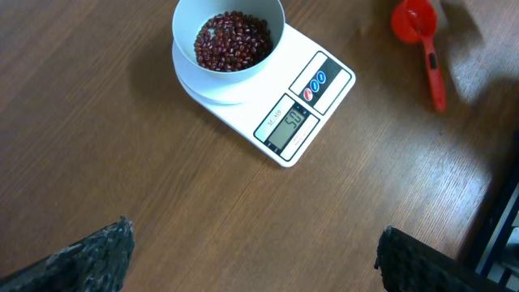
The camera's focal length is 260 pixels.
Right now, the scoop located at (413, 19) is 38.8 cm from the gripper tips.
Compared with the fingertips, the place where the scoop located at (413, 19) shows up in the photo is higher.
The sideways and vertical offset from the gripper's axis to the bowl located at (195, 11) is 7.5 cm to the left and 7.9 cm up.
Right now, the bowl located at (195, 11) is 29.4 cm from the gripper tips.
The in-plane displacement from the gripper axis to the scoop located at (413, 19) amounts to 20.7 cm to the right and 7.2 cm up.
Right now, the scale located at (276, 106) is 24.5 cm from the gripper tips.
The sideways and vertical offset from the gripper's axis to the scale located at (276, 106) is 2.1 cm to the right and 2.7 cm down.
